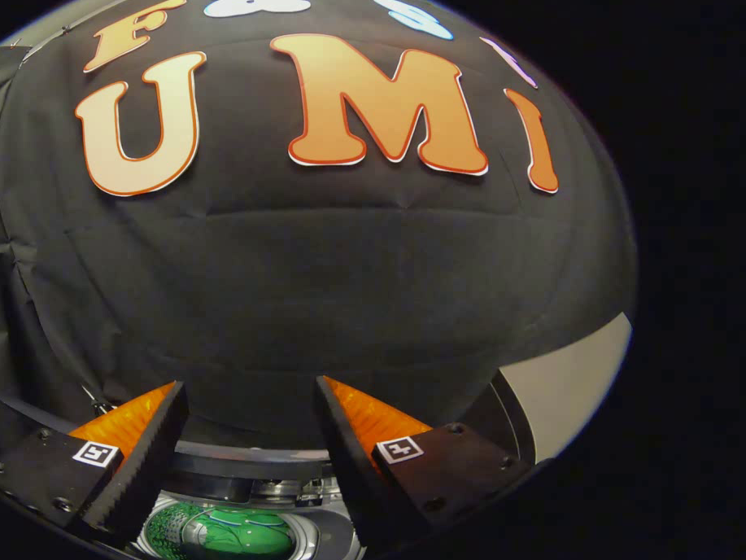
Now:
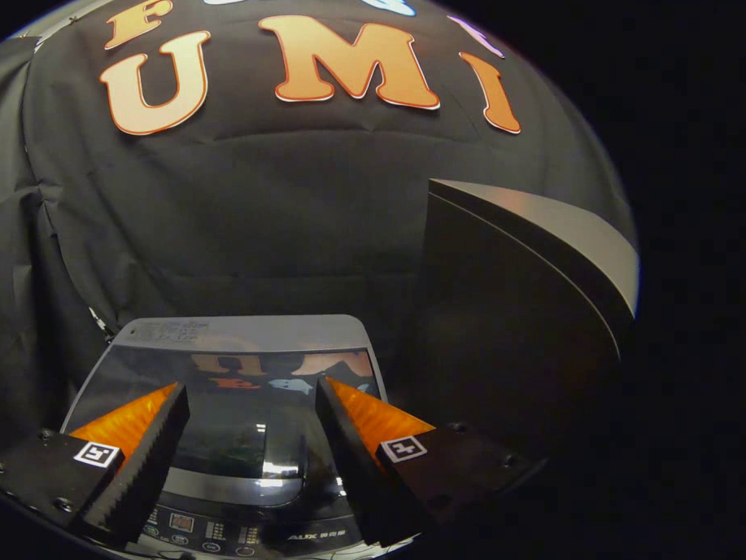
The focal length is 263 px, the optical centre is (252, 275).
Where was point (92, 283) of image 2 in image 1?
[74, 352]
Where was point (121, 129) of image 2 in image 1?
[97, 186]
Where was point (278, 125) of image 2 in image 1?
[289, 199]
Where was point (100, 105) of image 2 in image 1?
[76, 148]
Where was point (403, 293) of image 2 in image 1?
[412, 384]
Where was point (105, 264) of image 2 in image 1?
[87, 334]
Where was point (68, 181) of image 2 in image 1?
[43, 240]
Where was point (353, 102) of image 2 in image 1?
[388, 168]
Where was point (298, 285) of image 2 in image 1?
[298, 380]
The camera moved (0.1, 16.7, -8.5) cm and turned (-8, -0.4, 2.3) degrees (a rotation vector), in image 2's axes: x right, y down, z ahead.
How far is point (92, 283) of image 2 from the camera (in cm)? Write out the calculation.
Same point in image 1: (74, 352)
Lens distortion: too large to triangulate
Estimated depth ≈ 74.4 cm
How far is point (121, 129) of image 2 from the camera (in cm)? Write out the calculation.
Same point in image 1: (97, 186)
Lens distortion: too large to triangulate
Estimated depth ≈ 53.2 cm
